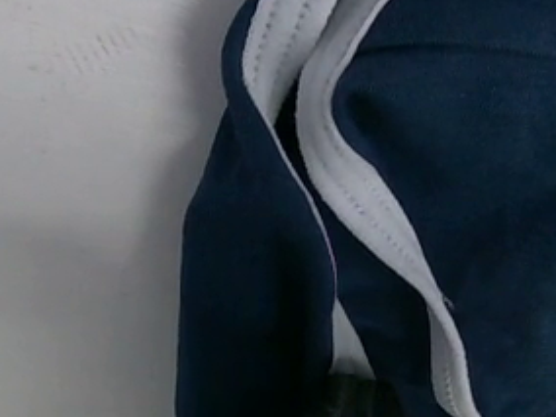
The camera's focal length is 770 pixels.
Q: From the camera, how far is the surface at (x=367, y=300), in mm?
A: 126 millimetres
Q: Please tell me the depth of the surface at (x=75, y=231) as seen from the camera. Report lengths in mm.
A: 119 millimetres
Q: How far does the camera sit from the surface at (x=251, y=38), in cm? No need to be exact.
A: 10 centimetres
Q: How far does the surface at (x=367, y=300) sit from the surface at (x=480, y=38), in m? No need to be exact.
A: 0.05 metres
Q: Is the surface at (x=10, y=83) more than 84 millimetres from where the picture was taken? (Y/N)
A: Y
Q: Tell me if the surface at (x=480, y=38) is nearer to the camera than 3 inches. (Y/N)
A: N
